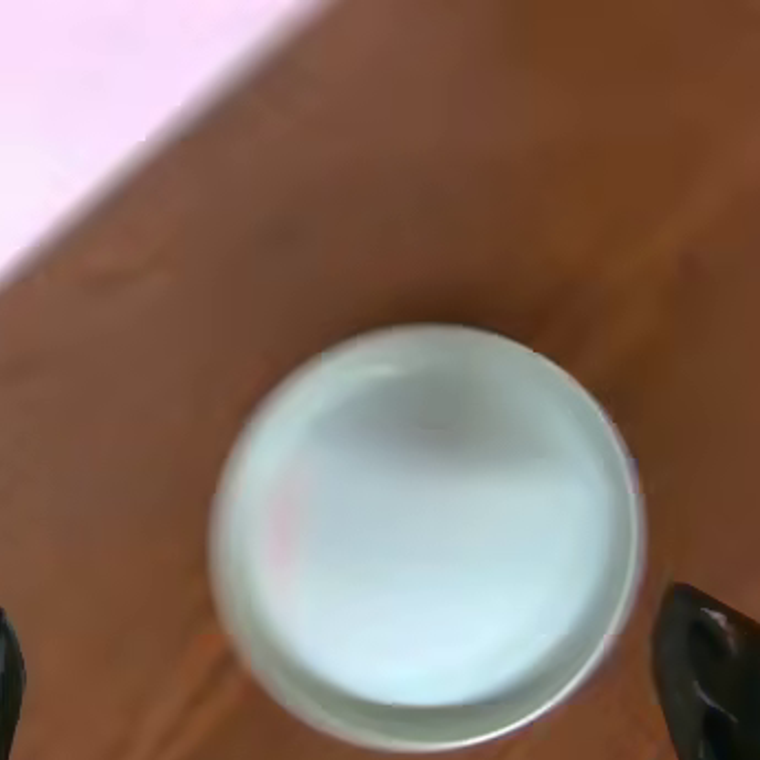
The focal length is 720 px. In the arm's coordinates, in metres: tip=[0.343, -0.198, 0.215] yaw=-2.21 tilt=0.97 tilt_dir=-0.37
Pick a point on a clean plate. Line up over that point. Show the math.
Clean plate: at (430, 536)
Spot straight below the gripper: (512, 733)
Error right in the picture ≈ -0.027 m
Error up in the picture ≈ 0.081 m
Picture right, in the arm's axes = (cos(yaw), sin(yaw)) = (cos(-2.21), sin(-2.21)) = (-0.597, -0.803)
Picture up, in the arm's axes = (-sin(yaw), cos(yaw)) = (0.803, -0.597)
Move = error right × picture right + error up × picture up = -0.027 × (-0.597, -0.803) + 0.081 × (0.803, -0.597) = (0.081, -0.027) m
Target = tip + move = (0.343, -0.198) + (0.081, -0.027) = (0.424, -0.225) m
Length of the move = √(0.081² + (-0.027)²) = 0.085 m
Lined up already (within 0.02 m)? 0.085 ≥ 0.02, so no
